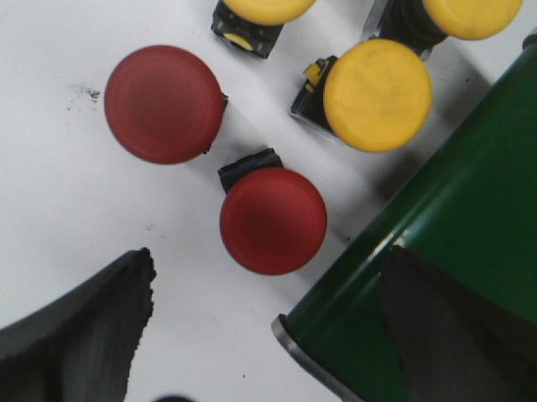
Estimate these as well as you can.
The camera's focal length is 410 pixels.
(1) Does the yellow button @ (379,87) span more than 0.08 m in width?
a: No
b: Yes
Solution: a
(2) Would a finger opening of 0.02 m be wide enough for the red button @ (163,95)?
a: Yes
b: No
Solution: b
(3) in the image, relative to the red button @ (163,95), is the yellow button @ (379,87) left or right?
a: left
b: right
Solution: b
